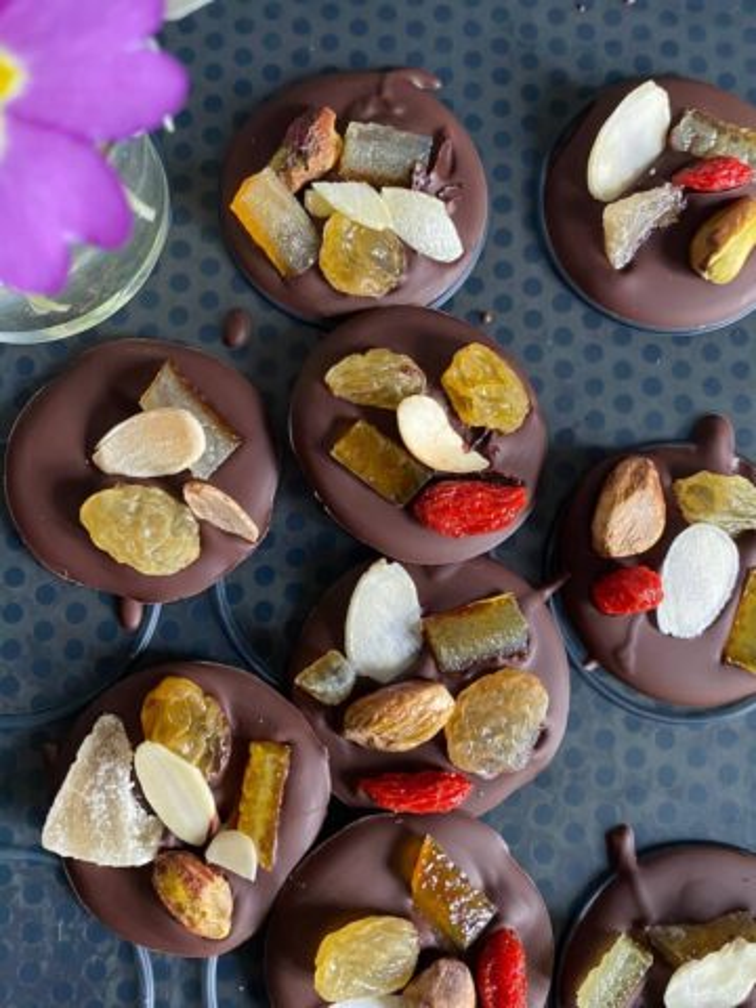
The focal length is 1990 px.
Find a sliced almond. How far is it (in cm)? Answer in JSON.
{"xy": [152, 444], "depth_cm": 33.7}
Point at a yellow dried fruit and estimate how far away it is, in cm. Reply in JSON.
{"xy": [141, 528], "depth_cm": 33.4}
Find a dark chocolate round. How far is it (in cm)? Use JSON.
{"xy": [295, 824], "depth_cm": 33.7}
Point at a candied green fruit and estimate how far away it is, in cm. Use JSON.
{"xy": [448, 897], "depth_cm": 33.9}
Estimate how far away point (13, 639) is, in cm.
34.8
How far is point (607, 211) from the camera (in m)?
0.356
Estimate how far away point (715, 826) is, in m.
0.358
